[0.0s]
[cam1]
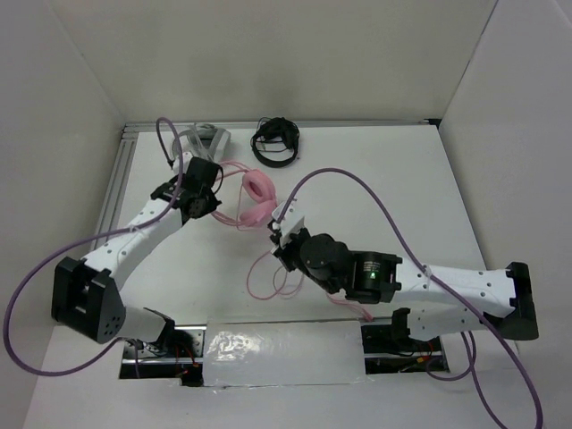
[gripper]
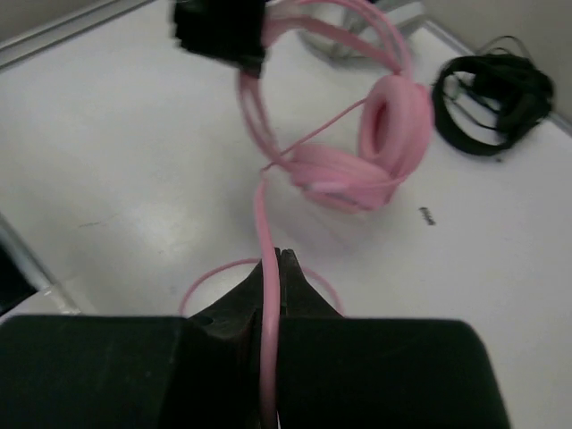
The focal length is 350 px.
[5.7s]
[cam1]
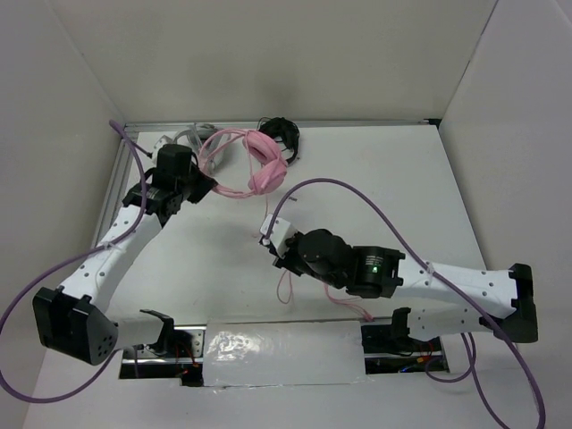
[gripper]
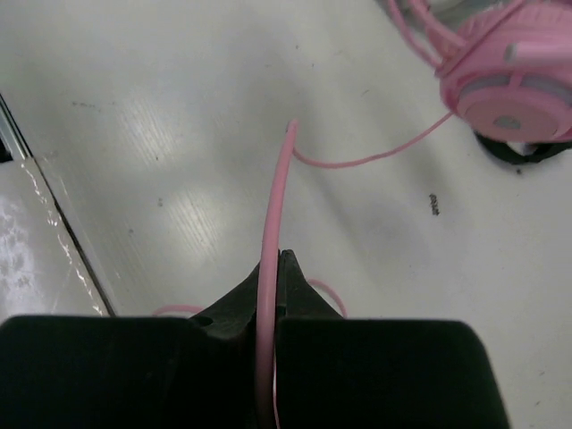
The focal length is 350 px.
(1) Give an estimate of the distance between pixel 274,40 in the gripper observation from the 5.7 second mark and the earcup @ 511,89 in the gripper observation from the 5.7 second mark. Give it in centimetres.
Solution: 31.9 centimeters
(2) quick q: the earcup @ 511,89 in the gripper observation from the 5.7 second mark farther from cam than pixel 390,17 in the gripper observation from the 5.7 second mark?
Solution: no
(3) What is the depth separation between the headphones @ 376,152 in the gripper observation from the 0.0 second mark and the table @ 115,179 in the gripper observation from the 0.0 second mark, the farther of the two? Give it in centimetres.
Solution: 6.9 centimeters
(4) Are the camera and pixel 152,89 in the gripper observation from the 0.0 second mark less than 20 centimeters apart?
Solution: no
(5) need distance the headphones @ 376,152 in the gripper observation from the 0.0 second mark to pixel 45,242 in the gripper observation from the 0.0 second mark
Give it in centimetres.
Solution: 37.6 centimeters
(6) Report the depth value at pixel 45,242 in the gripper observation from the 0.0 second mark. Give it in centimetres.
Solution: 38.9 centimeters
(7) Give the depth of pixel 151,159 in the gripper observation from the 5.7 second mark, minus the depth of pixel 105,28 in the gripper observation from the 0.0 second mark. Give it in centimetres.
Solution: -15.5 centimeters
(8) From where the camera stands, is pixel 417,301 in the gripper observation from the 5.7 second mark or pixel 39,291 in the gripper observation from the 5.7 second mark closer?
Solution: pixel 39,291 in the gripper observation from the 5.7 second mark
